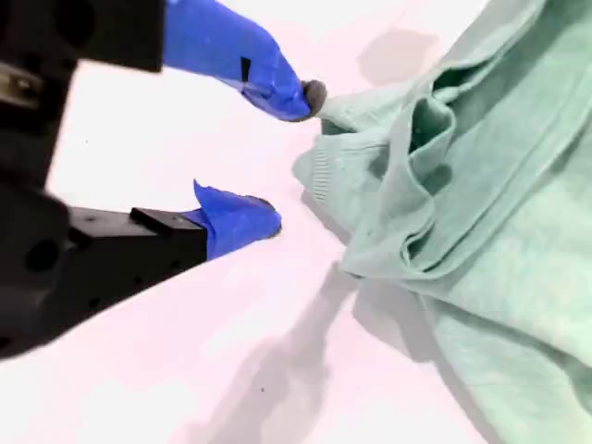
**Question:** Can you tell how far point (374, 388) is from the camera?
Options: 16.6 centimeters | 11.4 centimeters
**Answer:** 16.6 centimeters

